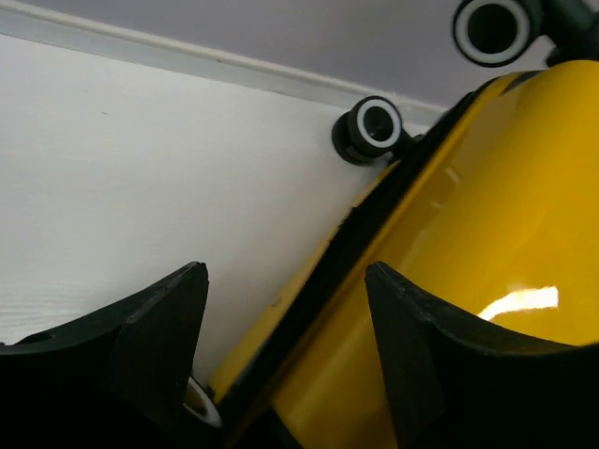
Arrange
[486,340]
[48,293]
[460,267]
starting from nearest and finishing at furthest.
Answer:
1. [486,340]
2. [460,267]
3. [48,293]

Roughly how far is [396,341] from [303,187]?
25.3cm

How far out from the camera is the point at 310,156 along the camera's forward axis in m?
0.37

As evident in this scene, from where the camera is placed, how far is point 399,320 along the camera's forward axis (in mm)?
108

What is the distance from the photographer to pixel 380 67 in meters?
0.39

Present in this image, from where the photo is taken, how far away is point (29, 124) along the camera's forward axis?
0.27 metres

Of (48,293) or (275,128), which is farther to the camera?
(275,128)

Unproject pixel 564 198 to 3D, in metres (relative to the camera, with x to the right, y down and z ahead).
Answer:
(0.120, -0.012, 0.164)

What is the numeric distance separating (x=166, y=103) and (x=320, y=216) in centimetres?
17.0

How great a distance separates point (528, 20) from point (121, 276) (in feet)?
1.03

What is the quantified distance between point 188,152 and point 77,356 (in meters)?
0.27

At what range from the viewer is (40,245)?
0.25 meters

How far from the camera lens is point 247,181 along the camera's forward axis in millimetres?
330

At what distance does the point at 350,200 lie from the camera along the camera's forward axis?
1.221 ft

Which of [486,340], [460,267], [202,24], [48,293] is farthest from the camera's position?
[202,24]

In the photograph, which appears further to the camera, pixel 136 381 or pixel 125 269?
pixel 125 269

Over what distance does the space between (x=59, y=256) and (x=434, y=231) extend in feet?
0.81

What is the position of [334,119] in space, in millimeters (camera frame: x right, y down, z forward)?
(38, -112, 392)

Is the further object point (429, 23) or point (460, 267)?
point (429, 23)

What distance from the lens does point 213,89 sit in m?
0.34

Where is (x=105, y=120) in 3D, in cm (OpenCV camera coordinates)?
(-15.4, -8.3, 29.2)

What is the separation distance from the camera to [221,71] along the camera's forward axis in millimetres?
351

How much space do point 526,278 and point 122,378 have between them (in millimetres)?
156
